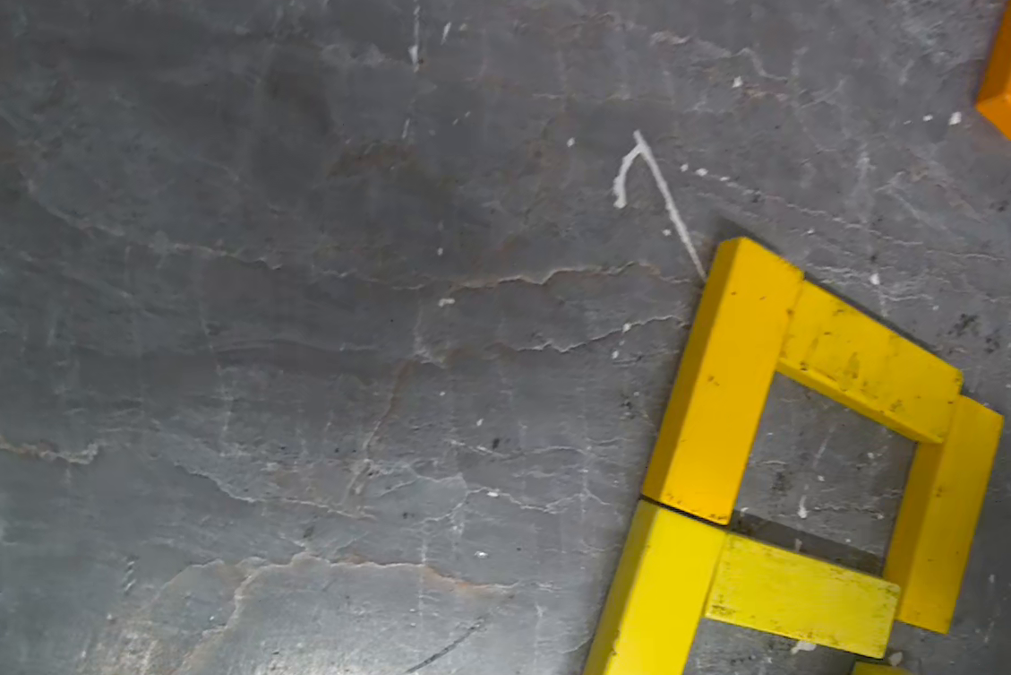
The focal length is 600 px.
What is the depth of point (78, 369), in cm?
15.6
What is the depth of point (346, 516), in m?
0.18
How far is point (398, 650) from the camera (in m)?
0.19
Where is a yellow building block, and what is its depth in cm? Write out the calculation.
Location: (952, 470)
Endpoints: (910, 623), (968, 399)
Apparent size = sqrt((968 - 910)^2 + (623 - 399)^2) = 231 px
True size: about 9.0 cm
Distance from the camera = focal length * true size / apparent size = 600 * 9.0 / 231 = 23.4 cm
